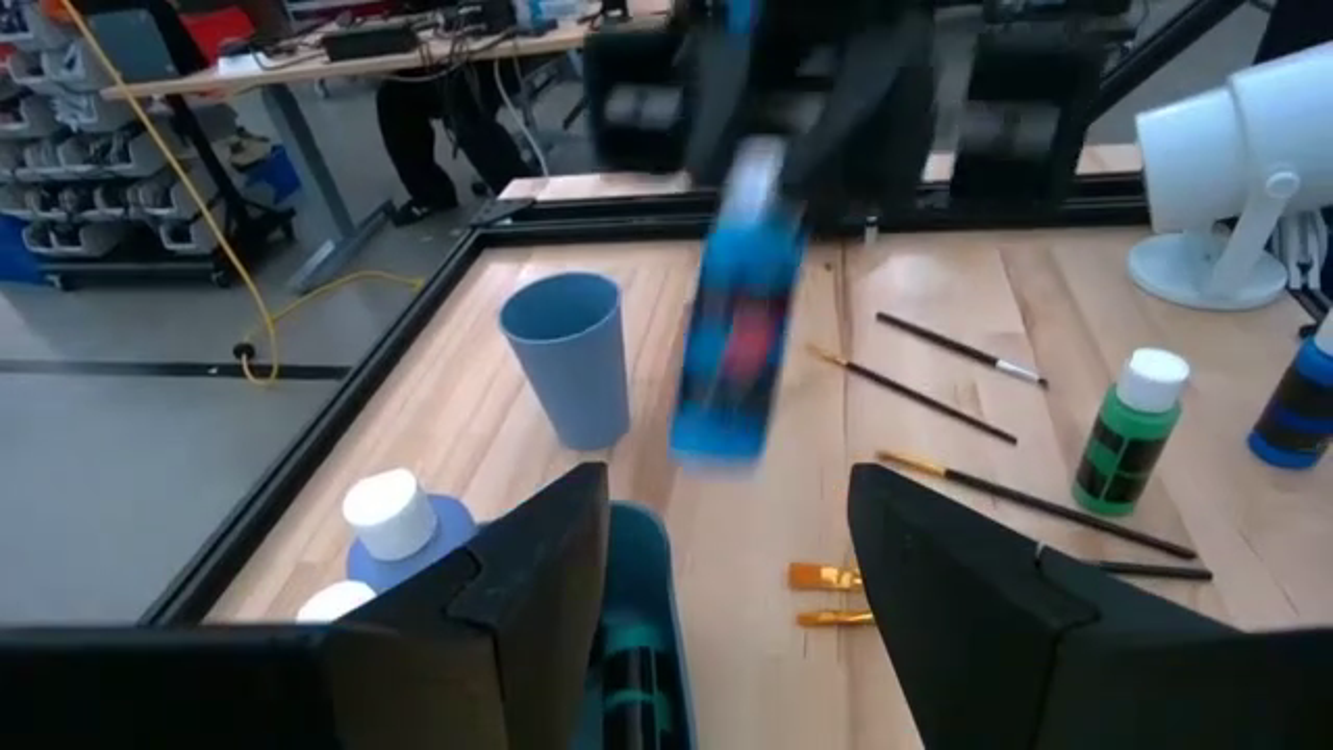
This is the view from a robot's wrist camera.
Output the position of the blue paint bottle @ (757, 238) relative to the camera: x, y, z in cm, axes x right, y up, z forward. (2.6, 4.3, 20.4)
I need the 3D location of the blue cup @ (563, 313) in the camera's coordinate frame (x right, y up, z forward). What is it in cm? (-7.6, 4.7, 47.1)
